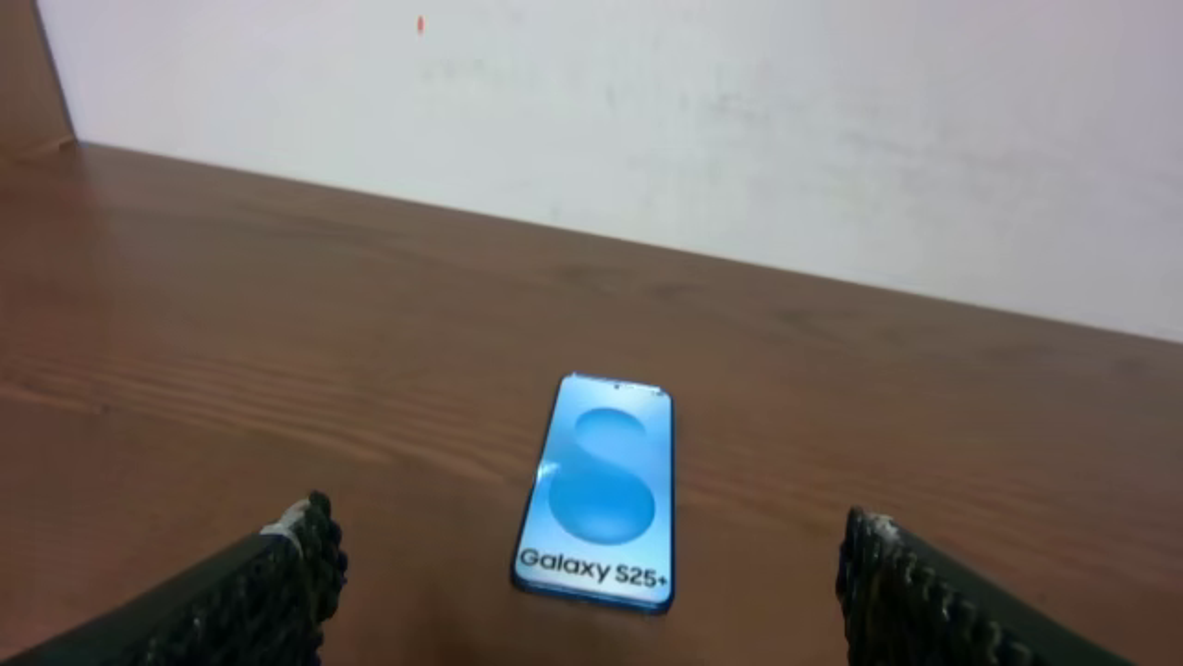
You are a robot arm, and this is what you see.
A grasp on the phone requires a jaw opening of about 2.9 inches.
